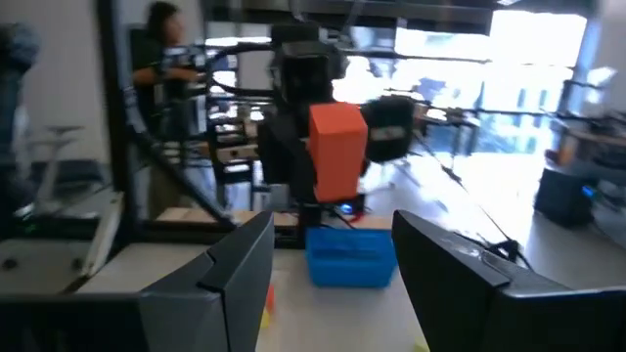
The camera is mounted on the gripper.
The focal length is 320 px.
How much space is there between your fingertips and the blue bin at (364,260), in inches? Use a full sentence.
The distance from the fingertips to the blue bin at (364,260) is 16.7 in.
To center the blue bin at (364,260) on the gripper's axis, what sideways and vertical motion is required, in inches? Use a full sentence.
To center the blue bin at (364,260) on the tool axis, the gripper moves 2.9 in to the right and 10.0 in down.
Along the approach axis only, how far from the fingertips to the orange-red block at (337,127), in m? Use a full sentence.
The forward offset of the orange-red block at (337,127) from the gripper's fingertips along the approach axis is 0.090 m.
